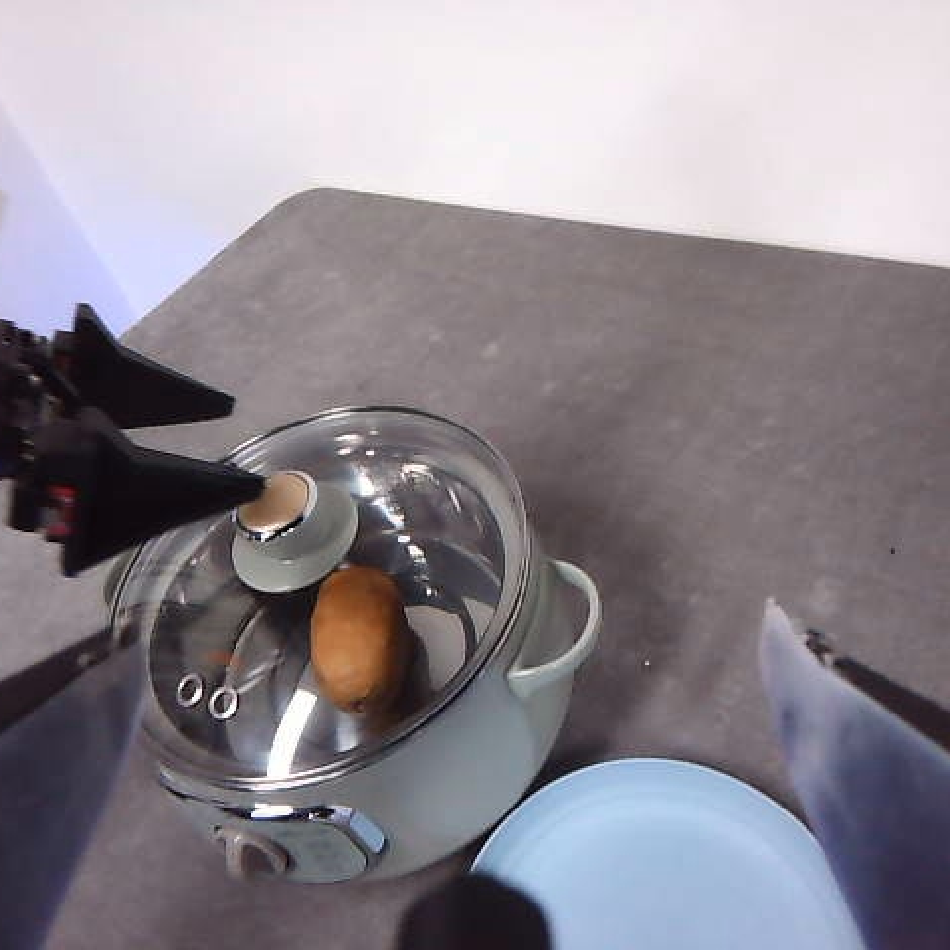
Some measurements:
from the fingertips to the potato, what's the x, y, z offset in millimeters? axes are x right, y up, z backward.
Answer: [-55, -64, -350]
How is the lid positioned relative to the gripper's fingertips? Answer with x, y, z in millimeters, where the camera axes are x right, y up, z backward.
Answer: [-24, -1, 36]
